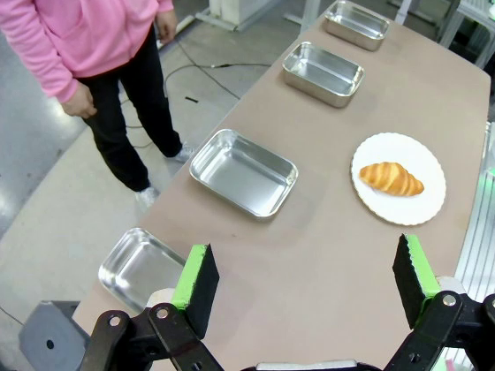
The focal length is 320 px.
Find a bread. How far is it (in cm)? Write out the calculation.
Pixel: (391, 177)
Opposite edges: (389, 194), (392, 162)
Span in the image = √((392 − 389)² + (194 − 162)²) = 32 px
Real span ≈ 6.6 cm
Depth = focal length × real span ÷ span in the image = 320 × 6.6 ÷ 32 = 66.0 cm
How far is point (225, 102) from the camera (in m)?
1.850
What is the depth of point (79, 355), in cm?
75.3
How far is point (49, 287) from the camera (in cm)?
123.8
